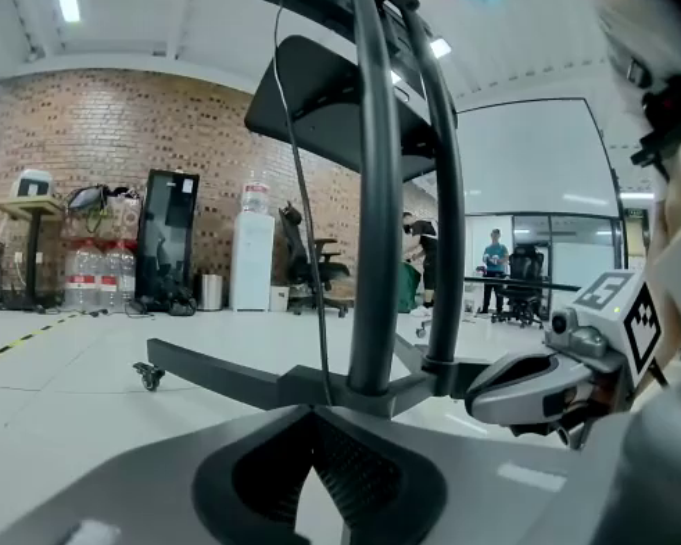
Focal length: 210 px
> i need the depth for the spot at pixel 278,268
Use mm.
2114 mm.
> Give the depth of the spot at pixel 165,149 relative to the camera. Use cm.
142.8 cm.
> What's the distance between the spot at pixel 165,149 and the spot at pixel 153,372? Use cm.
214.8 cm.
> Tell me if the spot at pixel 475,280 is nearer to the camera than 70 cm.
Nope.
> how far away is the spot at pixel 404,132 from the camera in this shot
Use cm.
42.0 cm.
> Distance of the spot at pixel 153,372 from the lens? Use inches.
11.4 in.
